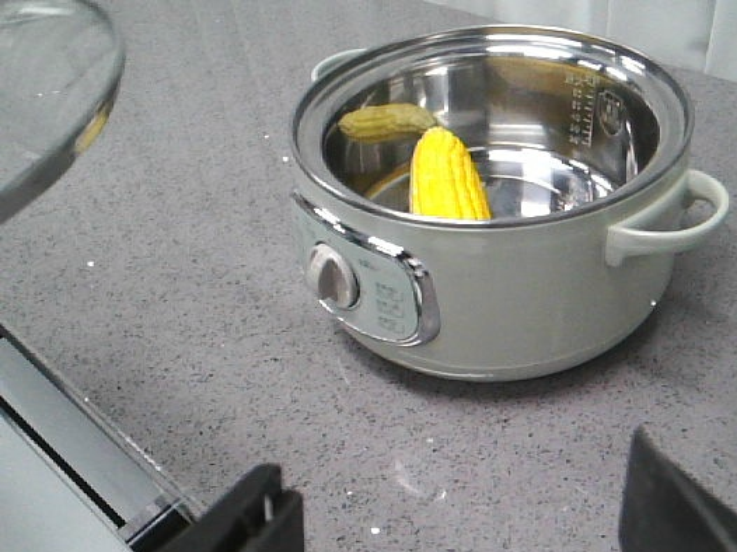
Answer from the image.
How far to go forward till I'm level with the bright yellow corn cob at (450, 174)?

13.8 inches.

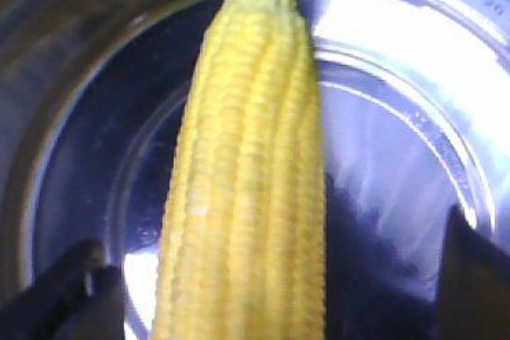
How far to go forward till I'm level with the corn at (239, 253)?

1.4 inches.

